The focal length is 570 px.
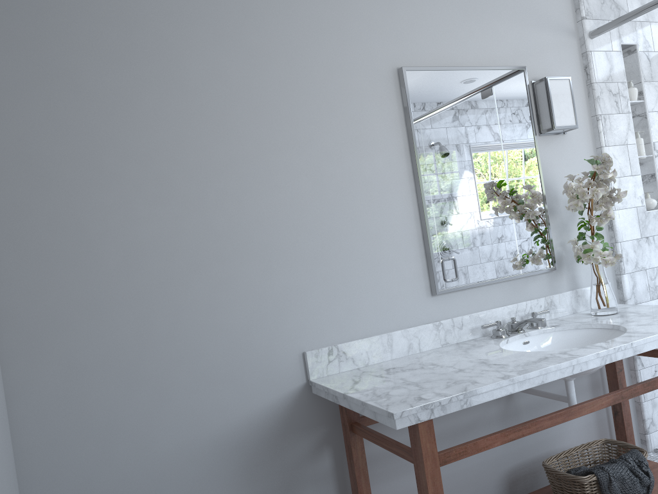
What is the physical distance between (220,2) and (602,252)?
187 centimetres

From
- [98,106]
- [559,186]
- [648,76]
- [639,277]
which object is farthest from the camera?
[648,76]

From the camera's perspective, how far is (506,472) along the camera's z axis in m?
2.53

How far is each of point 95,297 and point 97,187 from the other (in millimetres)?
368

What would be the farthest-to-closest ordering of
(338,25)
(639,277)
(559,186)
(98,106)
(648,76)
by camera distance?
(648,76), (639,277), (559,186), (338,25), (98,106)

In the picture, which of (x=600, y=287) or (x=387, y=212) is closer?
(x=387, y=212)

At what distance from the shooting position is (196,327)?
2021mm

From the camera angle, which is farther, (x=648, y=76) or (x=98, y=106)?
(x=648, y=76)

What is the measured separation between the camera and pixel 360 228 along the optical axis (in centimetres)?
231

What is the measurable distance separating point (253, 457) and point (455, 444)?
89 centimetres

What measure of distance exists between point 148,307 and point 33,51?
0.92 meters

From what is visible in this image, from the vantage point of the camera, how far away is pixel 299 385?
2.16m

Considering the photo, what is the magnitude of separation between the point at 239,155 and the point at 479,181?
109cm

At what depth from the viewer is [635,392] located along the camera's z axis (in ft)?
6.75

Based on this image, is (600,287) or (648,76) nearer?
(600,287)

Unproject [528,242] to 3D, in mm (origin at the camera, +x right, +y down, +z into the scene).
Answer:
(923, -22, 2636)

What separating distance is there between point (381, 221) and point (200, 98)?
2.81ft

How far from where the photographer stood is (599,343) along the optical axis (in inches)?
80.8

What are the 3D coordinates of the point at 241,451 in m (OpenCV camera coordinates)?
(-0.31, 0.74, 2.06)

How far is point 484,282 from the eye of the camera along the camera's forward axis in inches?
99.0

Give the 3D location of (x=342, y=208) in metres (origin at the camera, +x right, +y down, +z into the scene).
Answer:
(0.06, -0.16, 2.29)

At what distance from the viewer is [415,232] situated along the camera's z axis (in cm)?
242

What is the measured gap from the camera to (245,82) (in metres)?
2.15
